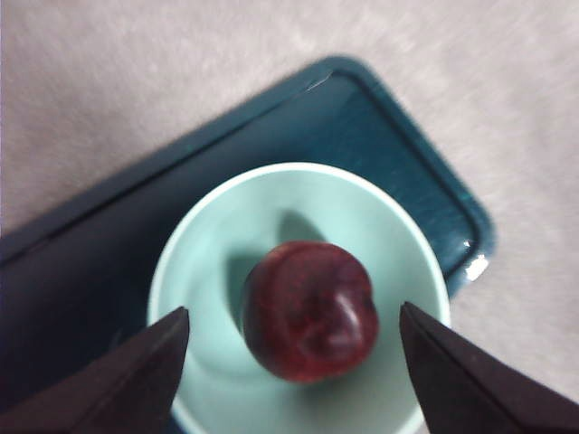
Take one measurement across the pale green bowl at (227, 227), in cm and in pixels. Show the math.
Physical span ≈ 12.6 cm
Edges: (149, 298), (447, 298)
Span in pixels = 447 - 149 = 298 px
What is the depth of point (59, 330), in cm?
18.7
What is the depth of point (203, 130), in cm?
23.1
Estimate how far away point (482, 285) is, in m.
0.25
